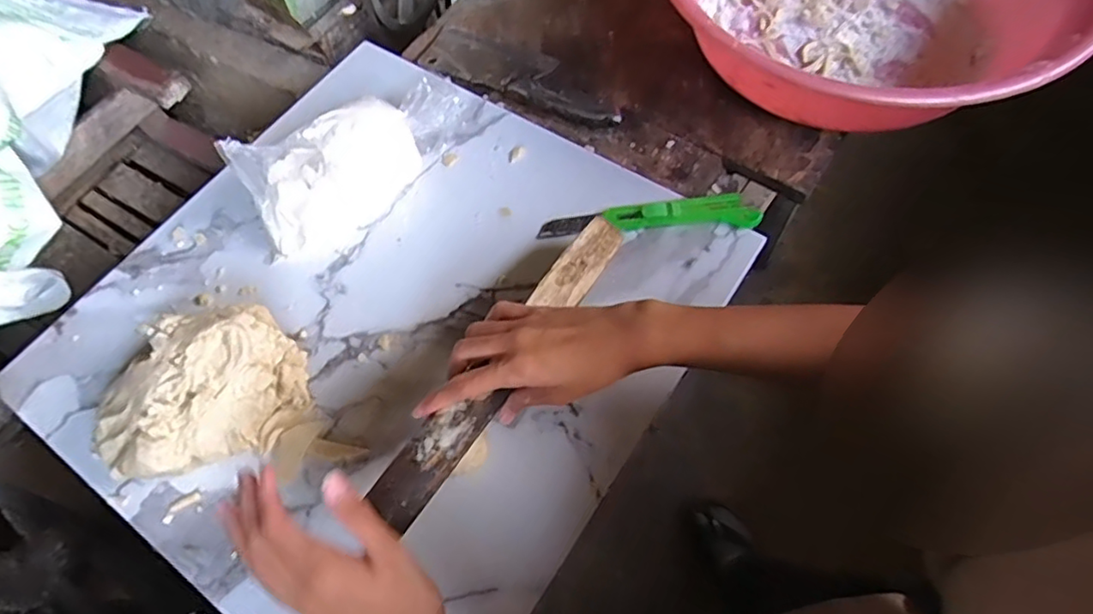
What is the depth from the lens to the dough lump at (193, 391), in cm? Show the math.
Opposite edges: (94, 429), (319, 429)
Actual size parallel to the image plane ≈ 17.7 cm
Size in the image = 319 - 94 = 225 px
Focal length ≈ 610 px
Distance from the camera = focal length · actual size / size in the image = 610 · 17.7 / 225 = 48.0 cm
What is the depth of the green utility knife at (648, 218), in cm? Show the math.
Opposite edges: (543, 224), (762, 214)
Actual size parallel to the image plane ≈ 20.2 cm
Size in the image = √((762 - 543)² + (224 - 214)²) = 219 px
Distance from the camera = focal length · actual size / size in the image = 610 · 20.2 / 219 = 56.3 cm
